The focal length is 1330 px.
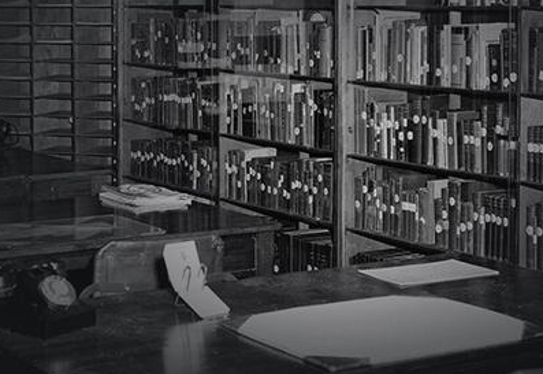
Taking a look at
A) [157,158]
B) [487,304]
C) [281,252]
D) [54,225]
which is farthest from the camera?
[157,158]

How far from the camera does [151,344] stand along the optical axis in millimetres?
3076

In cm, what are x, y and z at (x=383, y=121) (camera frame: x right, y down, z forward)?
(50, -29, 590)

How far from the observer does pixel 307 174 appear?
20.9 feet

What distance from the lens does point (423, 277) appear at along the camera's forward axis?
149 inches

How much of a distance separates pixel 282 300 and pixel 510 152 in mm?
1970

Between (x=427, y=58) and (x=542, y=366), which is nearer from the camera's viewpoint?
(x=542, y=366)

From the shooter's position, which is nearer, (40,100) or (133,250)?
(133,250)

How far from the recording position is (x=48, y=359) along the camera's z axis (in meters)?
2.96

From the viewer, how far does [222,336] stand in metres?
3.14

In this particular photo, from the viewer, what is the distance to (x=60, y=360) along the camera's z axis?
9.67 feet

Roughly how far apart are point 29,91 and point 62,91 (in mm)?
240

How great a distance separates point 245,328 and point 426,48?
2.71 m

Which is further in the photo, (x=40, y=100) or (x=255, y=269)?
(x=40, y=100)

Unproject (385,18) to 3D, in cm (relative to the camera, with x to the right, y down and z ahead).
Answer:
(51, -76, 595)

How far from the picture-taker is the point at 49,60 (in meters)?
8.23

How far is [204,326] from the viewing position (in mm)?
3238

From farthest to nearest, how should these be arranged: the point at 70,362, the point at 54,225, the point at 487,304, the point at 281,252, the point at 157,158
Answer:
the point at 157,158 → the point at 281,252 → the point at 54,225 → the point at 487,304 → the point at 70,362

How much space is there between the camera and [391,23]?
5.86 meters

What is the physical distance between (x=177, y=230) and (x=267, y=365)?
194cm

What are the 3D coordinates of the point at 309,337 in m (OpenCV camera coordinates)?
(0.09, 0.35, 3.10)

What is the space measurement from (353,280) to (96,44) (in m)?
4.91

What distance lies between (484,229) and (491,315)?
2076mm
